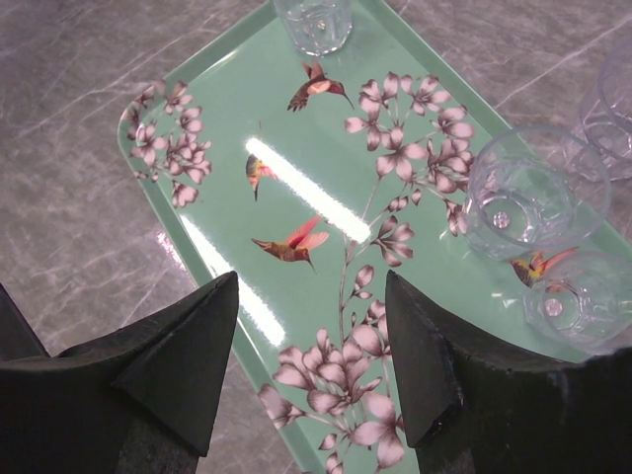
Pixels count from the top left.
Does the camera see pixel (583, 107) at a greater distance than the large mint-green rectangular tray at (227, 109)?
No

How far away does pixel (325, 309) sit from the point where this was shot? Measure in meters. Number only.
0.340

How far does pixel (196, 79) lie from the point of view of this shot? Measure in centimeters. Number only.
42.6

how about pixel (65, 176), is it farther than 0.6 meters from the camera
No

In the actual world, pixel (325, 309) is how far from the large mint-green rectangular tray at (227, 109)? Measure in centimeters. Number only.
23.3

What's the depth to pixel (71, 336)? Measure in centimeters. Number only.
38.8

